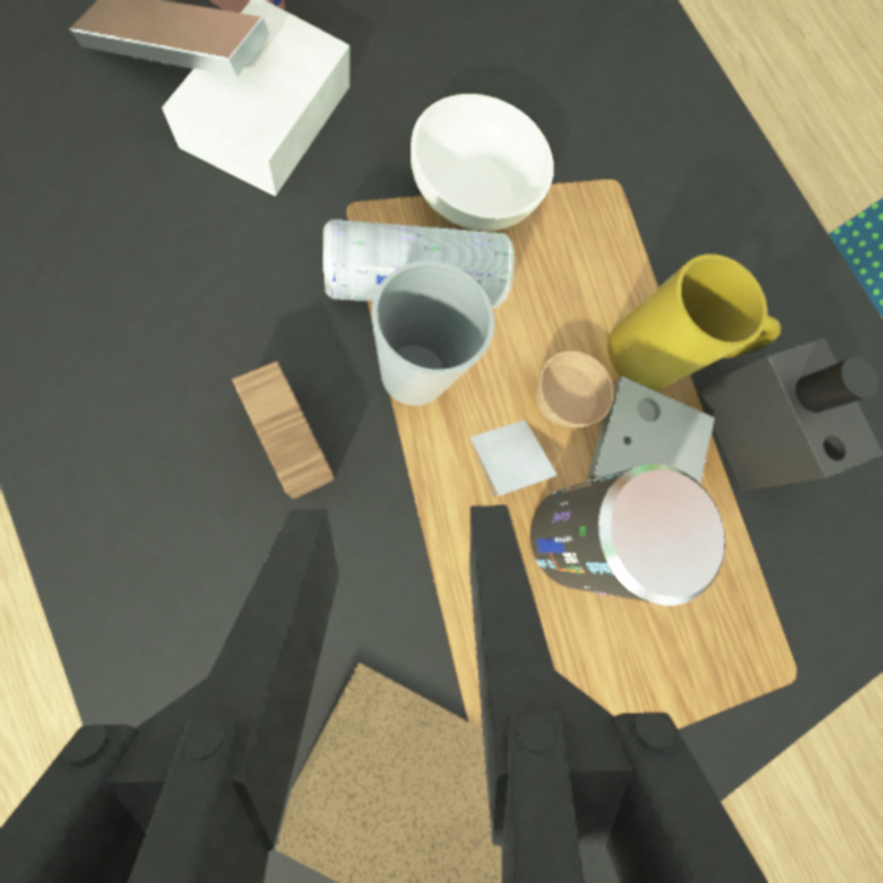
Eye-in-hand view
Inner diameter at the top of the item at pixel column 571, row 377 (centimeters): 6
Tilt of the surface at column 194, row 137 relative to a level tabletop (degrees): 90
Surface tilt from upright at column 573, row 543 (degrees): 0
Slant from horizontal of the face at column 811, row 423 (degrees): 1
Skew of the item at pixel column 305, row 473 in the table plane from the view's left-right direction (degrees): 62
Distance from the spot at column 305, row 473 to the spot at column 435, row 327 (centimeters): 14
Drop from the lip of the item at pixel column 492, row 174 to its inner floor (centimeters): 4
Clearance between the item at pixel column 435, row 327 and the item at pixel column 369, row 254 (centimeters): 2
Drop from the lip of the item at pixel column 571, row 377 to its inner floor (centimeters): 2
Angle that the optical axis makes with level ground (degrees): 73
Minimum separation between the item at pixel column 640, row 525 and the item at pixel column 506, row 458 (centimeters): 1
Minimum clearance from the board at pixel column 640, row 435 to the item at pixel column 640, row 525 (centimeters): 1
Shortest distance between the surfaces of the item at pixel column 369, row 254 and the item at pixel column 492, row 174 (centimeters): 1
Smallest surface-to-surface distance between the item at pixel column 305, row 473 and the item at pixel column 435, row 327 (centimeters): 6
